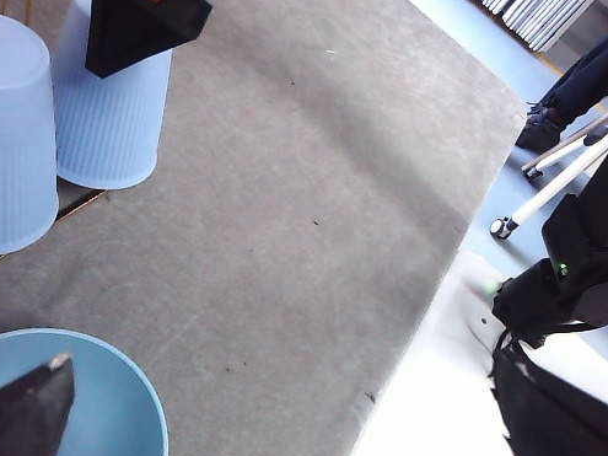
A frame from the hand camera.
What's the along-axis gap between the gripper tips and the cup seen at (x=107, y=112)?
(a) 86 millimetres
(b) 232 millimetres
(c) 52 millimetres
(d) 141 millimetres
b

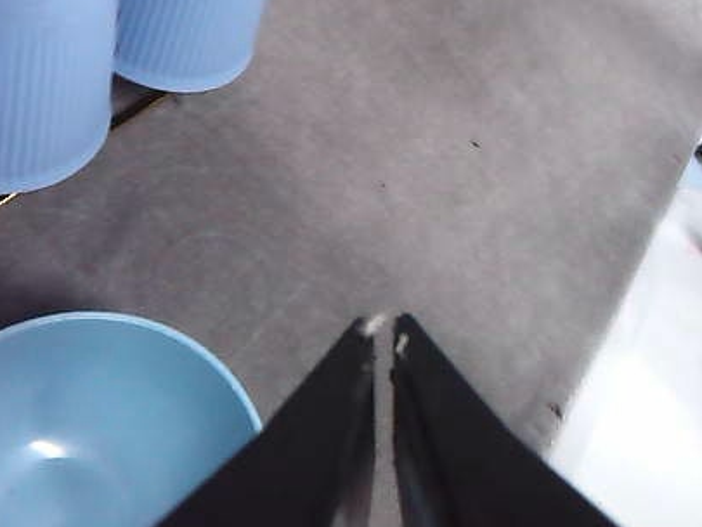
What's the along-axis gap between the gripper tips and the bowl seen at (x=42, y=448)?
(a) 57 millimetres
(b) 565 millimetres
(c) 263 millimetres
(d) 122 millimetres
d

